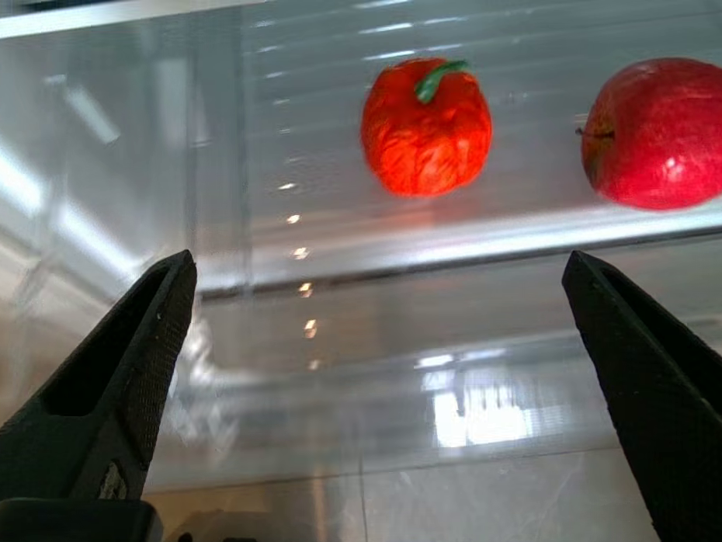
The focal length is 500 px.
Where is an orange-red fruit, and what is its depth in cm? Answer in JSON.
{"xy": [426, 128], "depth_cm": 27.1}
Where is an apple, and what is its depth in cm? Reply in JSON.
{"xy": [671, 132], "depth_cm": 24.2}
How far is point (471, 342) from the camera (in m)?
0.334
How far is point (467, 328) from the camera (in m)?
0.336
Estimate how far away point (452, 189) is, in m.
0.313
